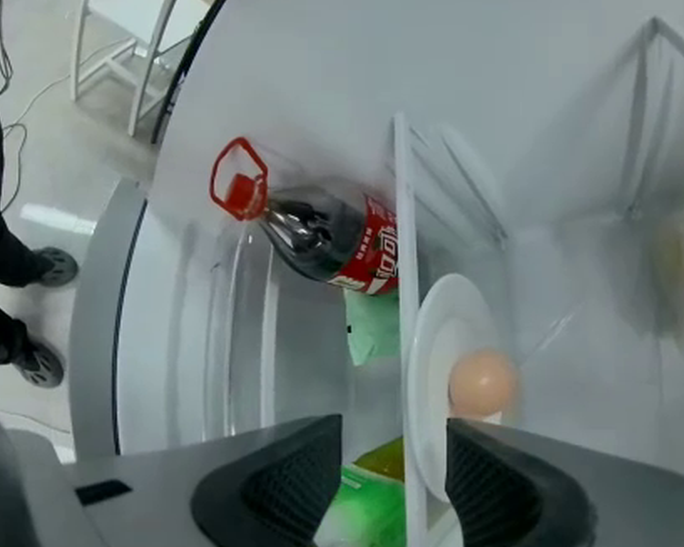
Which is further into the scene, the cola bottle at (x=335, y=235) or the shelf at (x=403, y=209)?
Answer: the cola bottle
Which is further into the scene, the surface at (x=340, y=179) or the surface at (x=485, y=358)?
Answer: the surface at (x=340, y=179)
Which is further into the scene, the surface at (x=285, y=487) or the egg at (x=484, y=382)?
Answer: the egg at (x=484, y=382)
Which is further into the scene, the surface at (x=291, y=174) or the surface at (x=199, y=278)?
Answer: the surface at (x=199, y=278)
